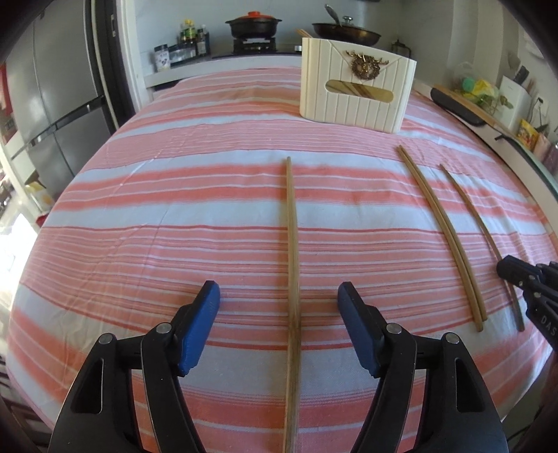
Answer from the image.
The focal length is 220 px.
Behind the single wooden chopstick located at <291, 227>, at a greater camera distance, sits the cream ribbed utensil holder located at <355, 104>, by 4 inches.
Of point <269, 367> and point <293, 265>, nearest the camera position is point <269, 367>.
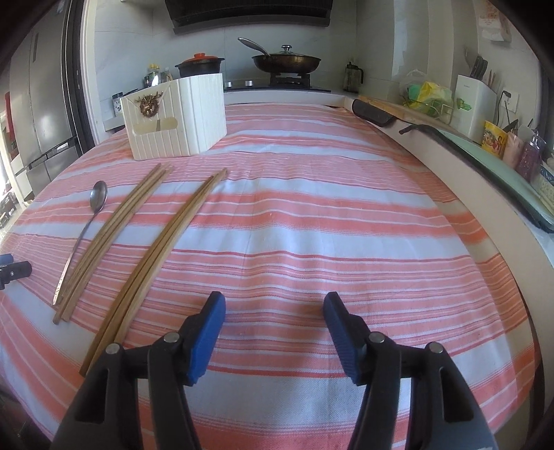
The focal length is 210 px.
Of the red-lidded pot located at <199, 63> and the cutting board located at <384, 107>, nearest the camera position is the cutting board.
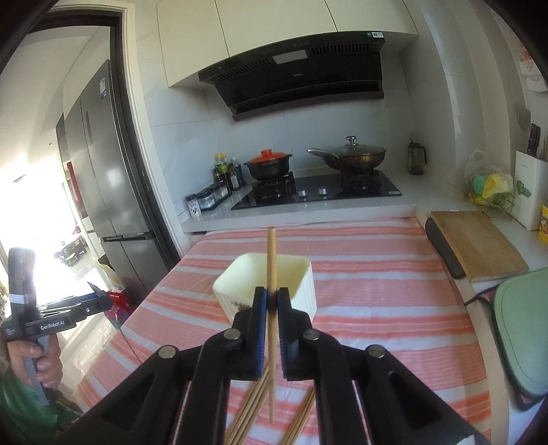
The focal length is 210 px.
Of the fridge located at <103, 164> and the cream utensil holder located at <295, 274>, nearest the camera position is the cream utensil holder.
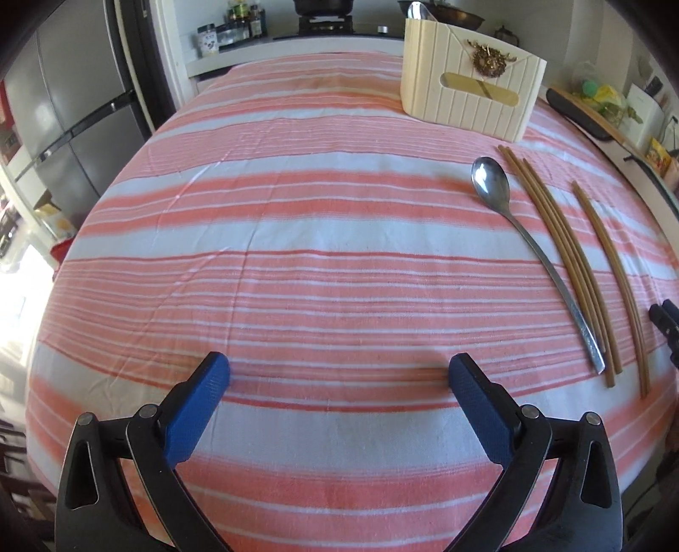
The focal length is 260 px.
Of the cream ribbed utensil holder located at <470, 91> and the metal spoon located at <526, 242>, nearest the camera position is the metal spoon.
